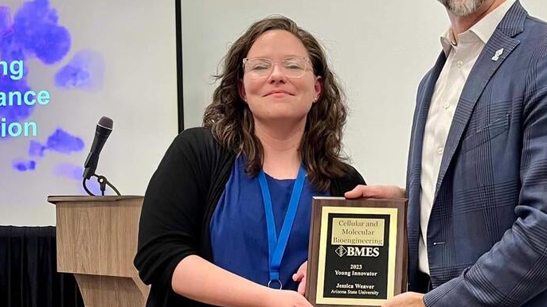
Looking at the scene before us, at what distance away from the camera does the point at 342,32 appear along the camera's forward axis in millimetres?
4579

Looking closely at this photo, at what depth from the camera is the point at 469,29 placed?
1815 millimetres

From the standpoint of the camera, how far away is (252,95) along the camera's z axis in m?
2.20

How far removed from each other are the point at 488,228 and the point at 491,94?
10.1 inches

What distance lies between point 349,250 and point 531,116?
52 cm

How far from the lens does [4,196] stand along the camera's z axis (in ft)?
16.0

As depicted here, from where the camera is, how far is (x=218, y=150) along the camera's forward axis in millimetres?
2241

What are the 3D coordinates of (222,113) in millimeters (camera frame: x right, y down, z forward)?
(-130, -104, 2306)

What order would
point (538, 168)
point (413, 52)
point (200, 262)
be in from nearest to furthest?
point (538, 168) → point (200, 262) → point (413, 52)

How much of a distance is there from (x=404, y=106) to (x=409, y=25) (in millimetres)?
414

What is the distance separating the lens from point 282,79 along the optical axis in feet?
7.19

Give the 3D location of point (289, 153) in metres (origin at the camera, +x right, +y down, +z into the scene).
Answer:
(0.04, 0.00, 2.28)

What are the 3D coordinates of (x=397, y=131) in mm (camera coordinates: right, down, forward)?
(630, -110, 4473)

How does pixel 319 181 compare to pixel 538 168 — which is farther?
pixel 319 181

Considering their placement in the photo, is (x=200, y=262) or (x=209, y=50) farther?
(x=209, y=50)

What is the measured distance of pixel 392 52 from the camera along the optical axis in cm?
448

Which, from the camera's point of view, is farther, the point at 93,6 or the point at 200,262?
the point at 93,6

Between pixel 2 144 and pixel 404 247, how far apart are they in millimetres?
3518

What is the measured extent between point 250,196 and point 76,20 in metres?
2.83

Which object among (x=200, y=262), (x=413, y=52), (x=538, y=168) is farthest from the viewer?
(x=413, y=52)

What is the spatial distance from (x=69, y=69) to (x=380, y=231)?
126 inches

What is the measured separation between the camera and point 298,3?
4686 mm

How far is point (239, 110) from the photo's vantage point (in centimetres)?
231
